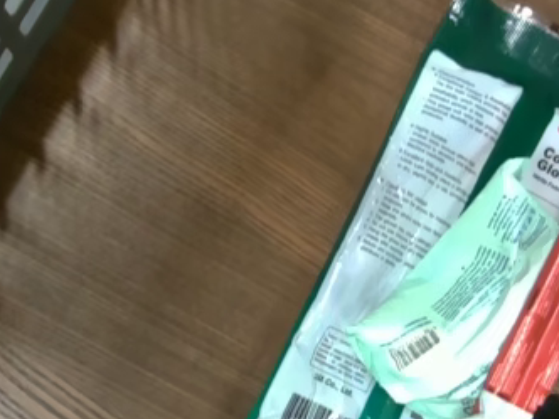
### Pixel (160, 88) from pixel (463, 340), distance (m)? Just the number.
0.197

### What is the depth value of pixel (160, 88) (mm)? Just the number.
292

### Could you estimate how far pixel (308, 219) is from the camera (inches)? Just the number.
11.5

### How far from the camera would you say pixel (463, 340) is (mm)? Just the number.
247

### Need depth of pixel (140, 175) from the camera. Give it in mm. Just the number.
286

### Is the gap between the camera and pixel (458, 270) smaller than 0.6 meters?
Yes

